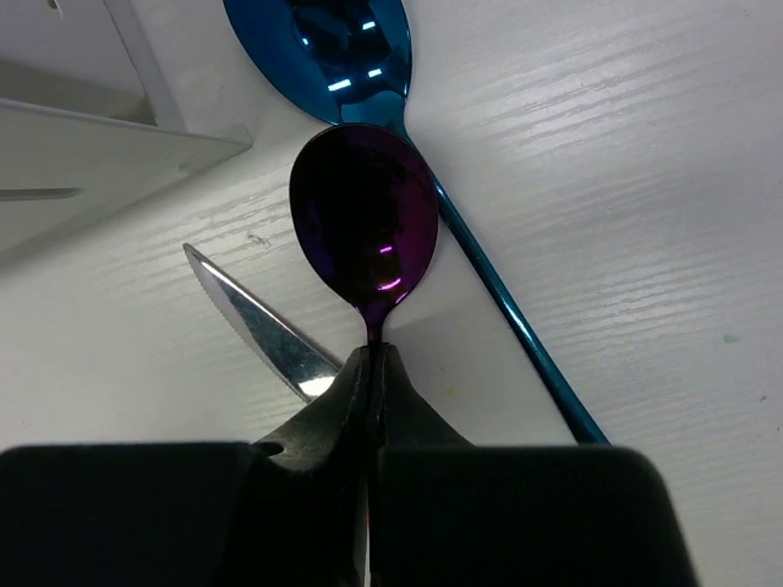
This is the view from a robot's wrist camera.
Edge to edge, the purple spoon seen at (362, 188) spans four centimetres.
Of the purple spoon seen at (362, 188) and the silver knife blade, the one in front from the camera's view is the purple spoon.
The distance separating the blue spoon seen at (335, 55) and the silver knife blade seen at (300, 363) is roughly nine centimetres.
